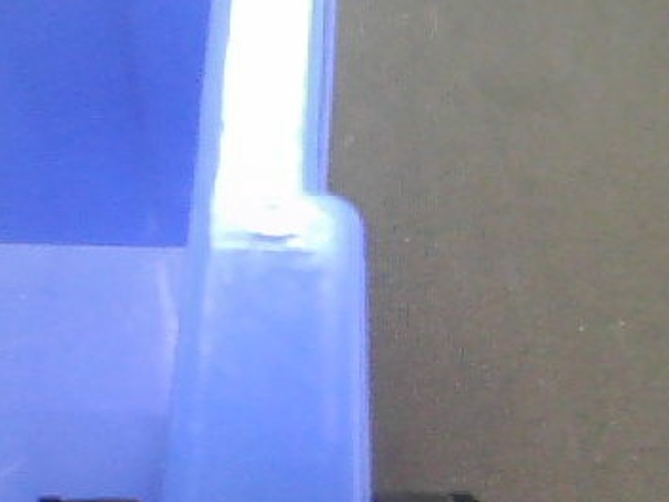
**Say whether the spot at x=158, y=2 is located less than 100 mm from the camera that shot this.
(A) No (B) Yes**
(A)

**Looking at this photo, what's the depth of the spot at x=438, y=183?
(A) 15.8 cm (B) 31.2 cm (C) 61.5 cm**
(C)

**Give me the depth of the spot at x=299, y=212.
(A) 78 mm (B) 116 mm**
(B)

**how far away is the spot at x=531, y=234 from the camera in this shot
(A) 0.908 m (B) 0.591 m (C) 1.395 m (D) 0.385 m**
(B)

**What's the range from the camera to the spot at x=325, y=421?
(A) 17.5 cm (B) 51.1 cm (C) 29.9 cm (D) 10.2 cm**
(D)

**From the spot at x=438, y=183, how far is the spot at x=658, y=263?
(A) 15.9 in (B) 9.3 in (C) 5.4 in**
(C)

